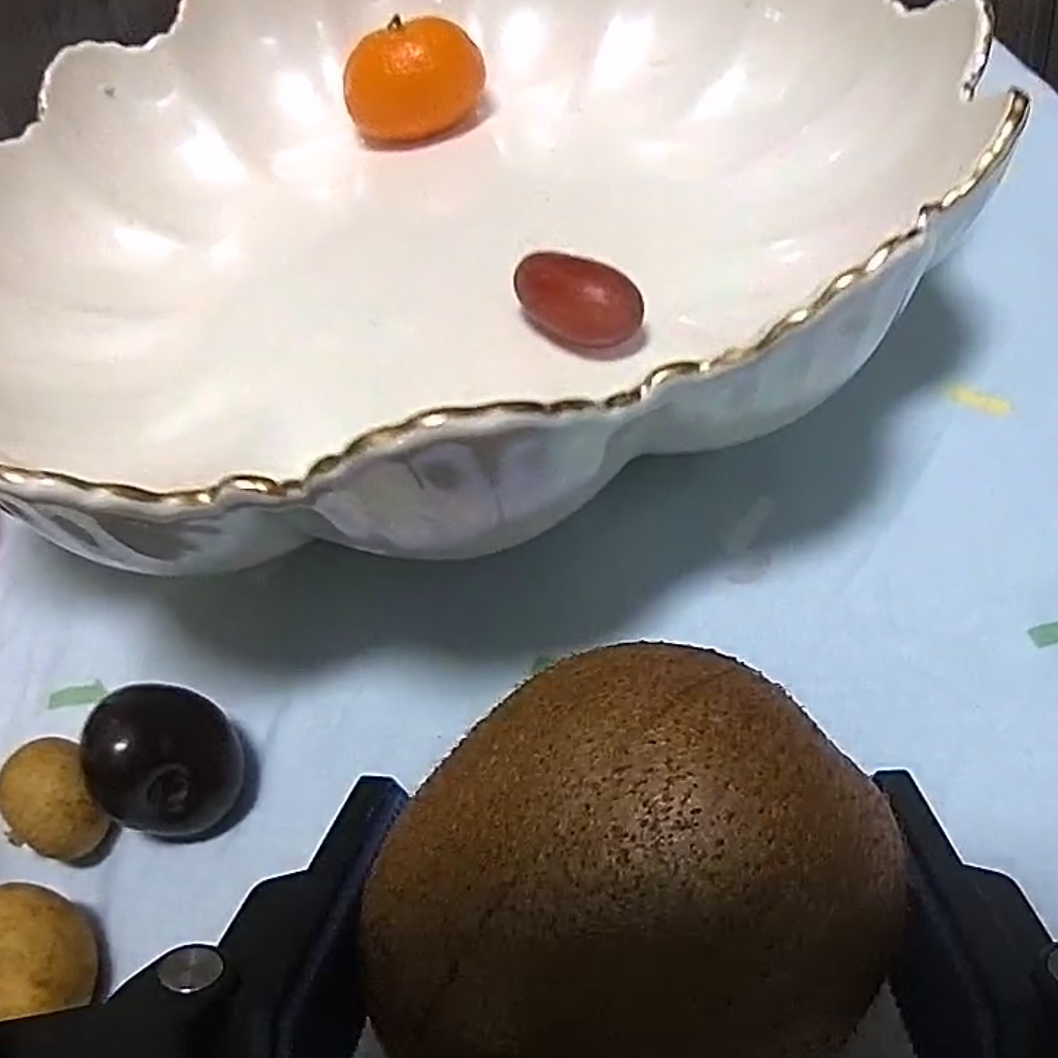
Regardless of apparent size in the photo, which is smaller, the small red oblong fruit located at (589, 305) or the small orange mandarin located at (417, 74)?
small red oblong fruit

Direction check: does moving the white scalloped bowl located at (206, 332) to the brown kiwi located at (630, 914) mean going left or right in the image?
right

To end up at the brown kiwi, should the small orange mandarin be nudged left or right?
right

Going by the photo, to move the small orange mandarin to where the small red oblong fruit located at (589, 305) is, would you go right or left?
right

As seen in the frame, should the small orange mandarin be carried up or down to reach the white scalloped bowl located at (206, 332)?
down

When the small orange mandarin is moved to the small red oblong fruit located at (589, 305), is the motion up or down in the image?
down

